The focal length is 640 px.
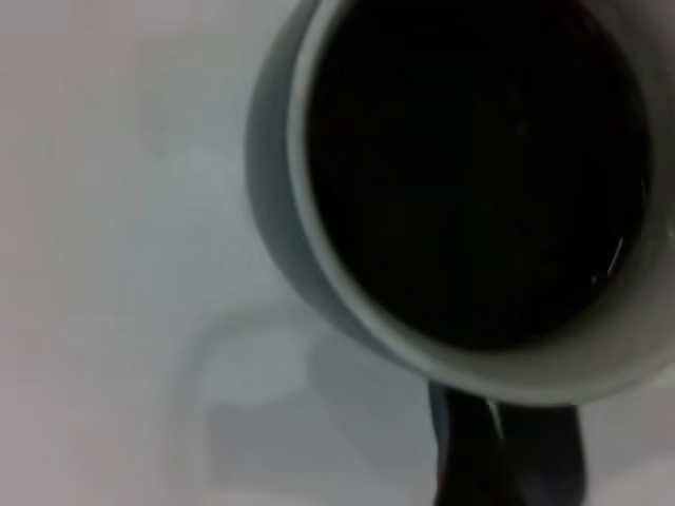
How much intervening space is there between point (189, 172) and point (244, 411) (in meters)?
0.076

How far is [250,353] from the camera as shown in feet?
0.655

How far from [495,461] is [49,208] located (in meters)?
0.145

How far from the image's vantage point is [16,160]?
0.183m

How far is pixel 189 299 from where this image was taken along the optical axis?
0.195 m

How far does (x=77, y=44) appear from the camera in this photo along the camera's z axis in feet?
0.597

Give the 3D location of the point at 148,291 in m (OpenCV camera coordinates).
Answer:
(-0.055, 0.010, 0.193)

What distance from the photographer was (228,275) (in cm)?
19.6

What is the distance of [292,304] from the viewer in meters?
0.201

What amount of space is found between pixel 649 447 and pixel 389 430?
0.093 metres

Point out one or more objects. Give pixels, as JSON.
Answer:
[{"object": "coffee", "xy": [474, 170]}]

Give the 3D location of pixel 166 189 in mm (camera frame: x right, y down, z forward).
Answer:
(-49, -21, 190)

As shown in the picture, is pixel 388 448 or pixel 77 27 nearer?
pixel 77 27

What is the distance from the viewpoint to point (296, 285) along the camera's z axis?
0.199 metres

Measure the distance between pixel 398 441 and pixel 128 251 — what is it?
10.5cm

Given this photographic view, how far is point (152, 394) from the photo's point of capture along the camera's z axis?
0.643 feet
